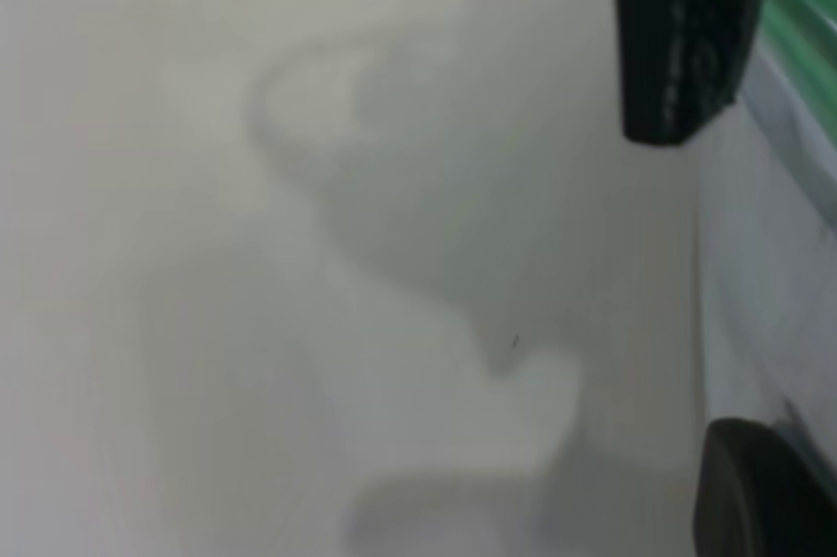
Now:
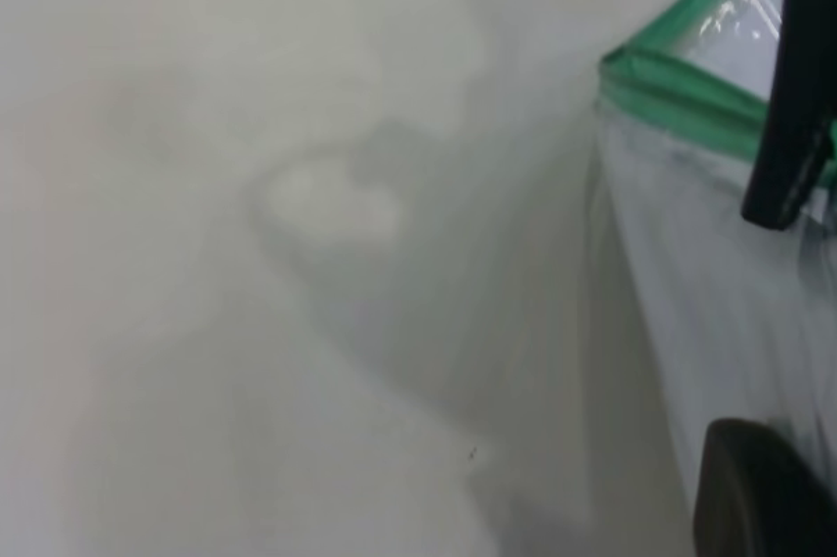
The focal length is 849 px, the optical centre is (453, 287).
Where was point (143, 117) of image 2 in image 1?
[130, 56]
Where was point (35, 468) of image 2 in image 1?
[92, 425]
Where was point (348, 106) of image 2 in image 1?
[335, 8]
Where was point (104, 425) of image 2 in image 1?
[150, 375]
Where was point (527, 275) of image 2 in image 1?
[547, 162]
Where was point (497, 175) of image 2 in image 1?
[502, 58]
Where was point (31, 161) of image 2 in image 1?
[29, 122]
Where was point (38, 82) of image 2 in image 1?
[20, 37]
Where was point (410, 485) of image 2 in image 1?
[455, 393]
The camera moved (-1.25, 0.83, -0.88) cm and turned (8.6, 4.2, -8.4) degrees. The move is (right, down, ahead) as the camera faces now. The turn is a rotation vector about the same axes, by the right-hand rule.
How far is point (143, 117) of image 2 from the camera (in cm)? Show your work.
Match in image 1: (130, 56)
Lens distortion: small
Corrected for the turn = (130, 56) rotated by (-8.6, -4.2, 8.4) degrees = (97, 135)
Disparity in x = 97 - 143 = -46 px
Pixels from centre = 97 - 453 = -356 px
Depth = (focal length · move right - pixels from centre · move ahead) / disparity = (849 · (-1.25) - (-356) · (-0.88)) / (-46) = (-1061.25 - 313.28) / (-46) = -1374.53 / (-46) = 29.9 cm
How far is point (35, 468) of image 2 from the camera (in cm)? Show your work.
Match in image 1: (92, 425)
Lens distortion: small
Corrected for the turn = (92, 425) rotated by (-8.6, -4.2, 8.4) degrees = (-25, 503)
Disparity in x = -25 - 35 = -60 px
Pixels from centre = -25 - 453 = -478 px
Depth = (focal length · move right - pixels from centre · move ahead) / disparity = (849 · (-1.25) - (-478) · (-0.88)) / (-60) = (-1061.25 - 420.64) / (-60) = -1481.89 / (-60) = 24.7 cm
